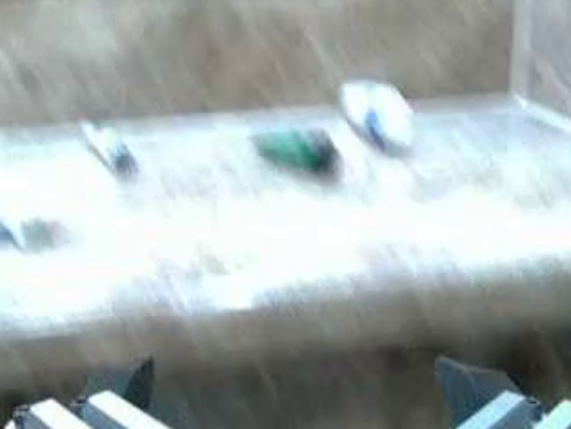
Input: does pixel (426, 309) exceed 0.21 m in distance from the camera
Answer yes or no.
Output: yes
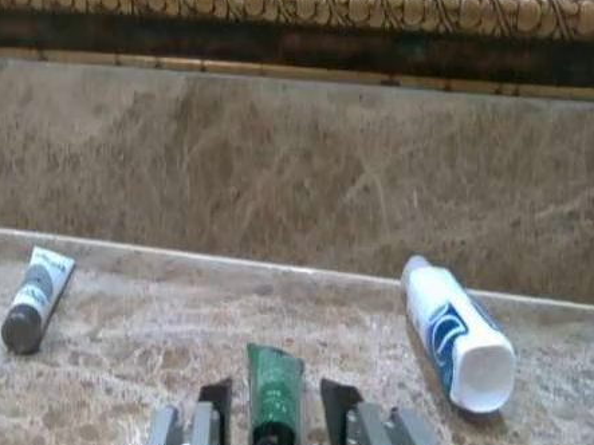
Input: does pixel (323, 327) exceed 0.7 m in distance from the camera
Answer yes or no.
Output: no
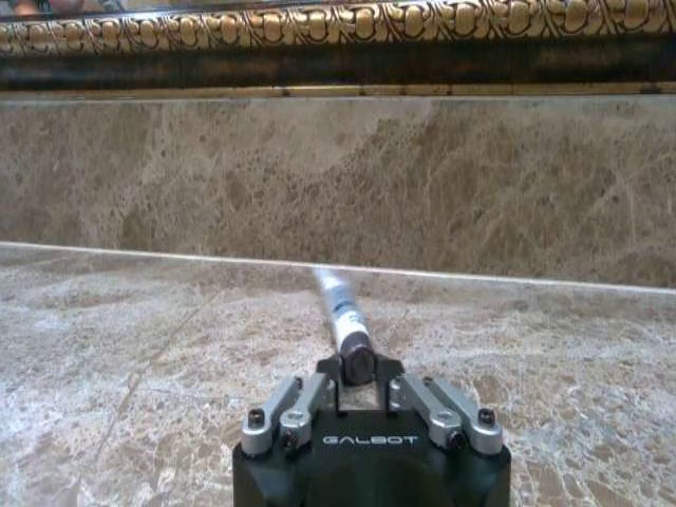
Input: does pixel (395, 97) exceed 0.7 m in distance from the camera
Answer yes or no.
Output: no
